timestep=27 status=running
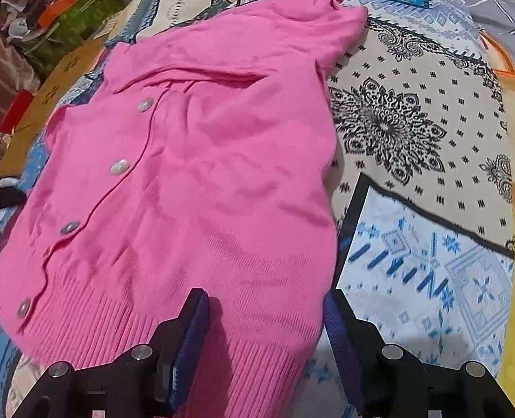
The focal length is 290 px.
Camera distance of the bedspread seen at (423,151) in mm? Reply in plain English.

The camera sees the bedspread seen at (423,151) at a depth of 185mm.

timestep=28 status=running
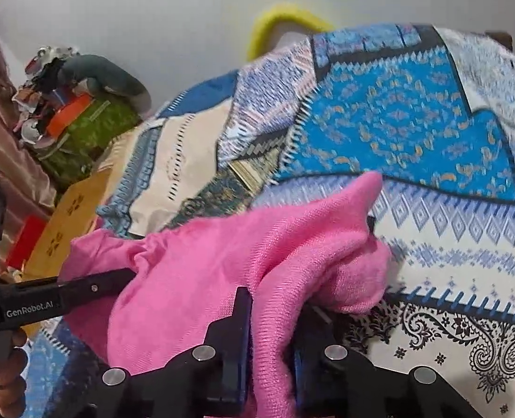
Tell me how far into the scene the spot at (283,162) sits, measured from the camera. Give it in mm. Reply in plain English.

The spot at (283,162) appears at a camera distance of 324mm.

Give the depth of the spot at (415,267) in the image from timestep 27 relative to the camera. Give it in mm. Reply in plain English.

The distance from the camera to the spot at (415,267) in the image from timestep 27 comes out to 133mm.

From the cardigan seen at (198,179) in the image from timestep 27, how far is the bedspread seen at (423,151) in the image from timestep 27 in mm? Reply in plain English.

The distance from the cardigan seen at (198,179) in the image from timestep 27 to the bedspread seen at (423,151) in the image from timestep 27 is 159mm.

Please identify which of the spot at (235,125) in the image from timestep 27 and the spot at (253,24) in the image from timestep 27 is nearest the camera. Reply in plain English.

Measured from the camera, the closer of the spot at (235,125) in the image from timestep 27 and the spot at (253,24) in the image from timestep 27 is the spot at (235,125) in the image from timestep 27.

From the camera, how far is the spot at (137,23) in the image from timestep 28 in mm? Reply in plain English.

The range from the camera to the spot at (137,23) in the image from timestep 28 is 1155mm.

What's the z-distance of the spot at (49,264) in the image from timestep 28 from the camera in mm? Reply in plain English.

The distance from the camera to the spot at (49,264) in the image from timestep 28 is 603mm.

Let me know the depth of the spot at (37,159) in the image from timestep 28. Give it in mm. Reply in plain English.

The estimated depth of the spot at (37,159) in the image from timestep 28 from the camera is 1442mm.

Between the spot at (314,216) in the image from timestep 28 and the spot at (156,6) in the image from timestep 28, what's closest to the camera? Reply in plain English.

The nearer to the camera, of the spot at (314,216) in the image from timestep 28 and the spot at (156,6) in the image from timestep 28, is the spot at (314,216) in the image from timestep 28.

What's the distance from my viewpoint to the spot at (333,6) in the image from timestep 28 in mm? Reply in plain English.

The z-distance from the camera to the spot at (333,6) in the image from timestep 28 is 969mm.

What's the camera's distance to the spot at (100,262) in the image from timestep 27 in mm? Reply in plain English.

Looking through the camera, the spot at (100,262) in the image from timestep 27 is about 137mm away.

